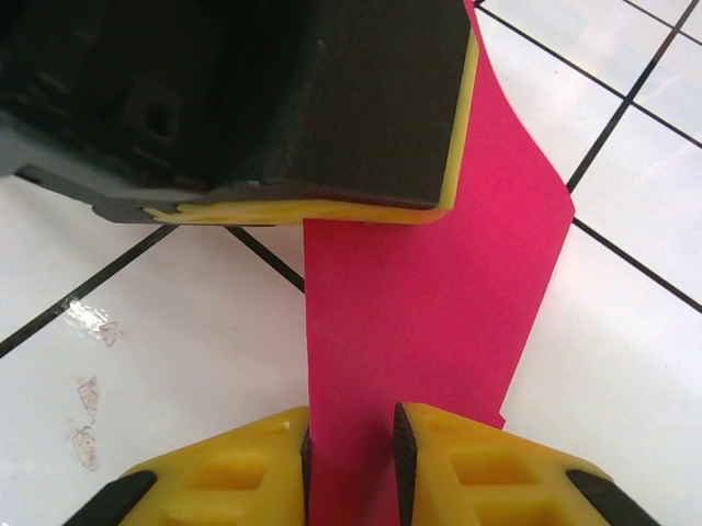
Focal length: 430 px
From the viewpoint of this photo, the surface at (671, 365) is 15.5cm away.
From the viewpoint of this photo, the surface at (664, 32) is 27.0cm away.
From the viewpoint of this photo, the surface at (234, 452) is 7.0cm away.
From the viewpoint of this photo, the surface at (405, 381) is 10.7cm away.
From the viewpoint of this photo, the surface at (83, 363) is 11.9cm away.
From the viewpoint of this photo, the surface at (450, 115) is 6.8cm away.
